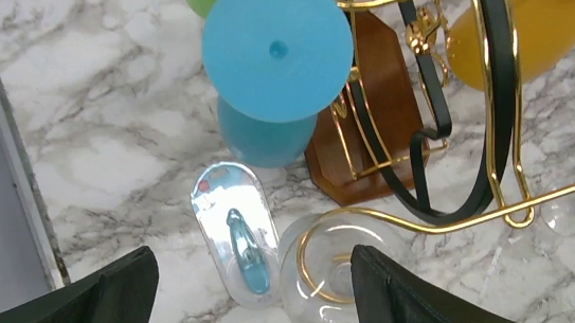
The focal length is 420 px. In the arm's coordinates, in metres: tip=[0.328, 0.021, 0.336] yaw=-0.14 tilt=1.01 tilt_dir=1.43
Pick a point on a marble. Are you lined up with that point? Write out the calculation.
Marble: at (94, 34)
Spot straight below the gripper: (261, 258)
Error right in the image ≈ -0.195 m
Error up in the image ≈ 0.259 m
Image right, in the arm's axes = (cos(yaw), sin(yaw)) = (cos(-0.14), sin(-0.14)) = (0.990, -0.140)
Image up, in the arm's axes = (-sin(yaw), cos(yaw)) = (0.140, 0.990)
Move = error right * image right + error up * image up = -0.195 * (0.990, -0.140) + 0.259 * (0.140, 0.990) = (-0.157, 0.284) m
New position = tip + move = (0.328, 0.021) + (-0.157, 0.284) = (0.171, 0.305) m
Distance to move = sqrt((-0.157)^2 + 0.284^2) = 0.325 m
Lined up (within 0.02 m)? 0.325 >= 0.02, so no
